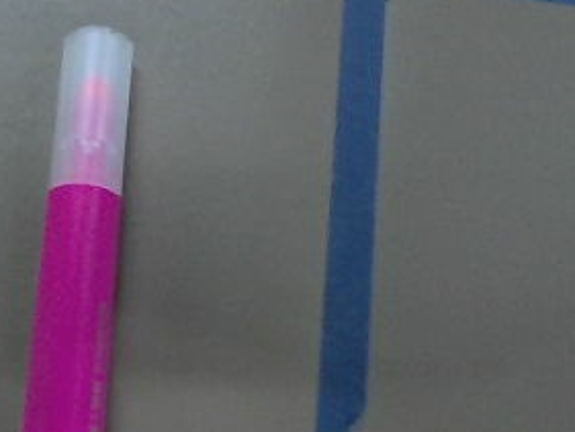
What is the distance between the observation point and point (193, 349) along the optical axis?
201 mm

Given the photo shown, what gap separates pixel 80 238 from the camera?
0.626ft

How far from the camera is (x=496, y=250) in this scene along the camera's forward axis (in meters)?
0.214

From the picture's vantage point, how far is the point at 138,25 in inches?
8.51

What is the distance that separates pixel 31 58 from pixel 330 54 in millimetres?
69

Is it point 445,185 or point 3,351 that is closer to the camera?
point 3,351

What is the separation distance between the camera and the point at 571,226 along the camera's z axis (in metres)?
0.218

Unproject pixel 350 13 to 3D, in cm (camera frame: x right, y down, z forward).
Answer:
(1.5, -4.8, 22.4)

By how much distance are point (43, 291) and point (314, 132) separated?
0.070m

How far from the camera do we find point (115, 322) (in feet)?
0.655

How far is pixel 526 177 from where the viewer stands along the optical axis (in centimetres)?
21.9

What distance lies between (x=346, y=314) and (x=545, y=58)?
7.7 centimetres

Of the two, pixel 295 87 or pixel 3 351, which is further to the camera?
pixel 295 87

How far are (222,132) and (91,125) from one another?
0.101ft

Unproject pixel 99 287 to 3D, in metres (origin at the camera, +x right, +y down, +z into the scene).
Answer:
(-0.038, 0.015, 0.191)

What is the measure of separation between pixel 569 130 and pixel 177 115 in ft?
0.292

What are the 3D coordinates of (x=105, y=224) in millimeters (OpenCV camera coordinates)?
(-37, 2, 194)

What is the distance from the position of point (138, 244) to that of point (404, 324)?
0.193 feet

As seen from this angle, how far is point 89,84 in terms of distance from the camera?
0.198 m

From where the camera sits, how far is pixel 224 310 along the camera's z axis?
0.203 m

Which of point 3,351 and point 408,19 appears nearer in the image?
point 3,351
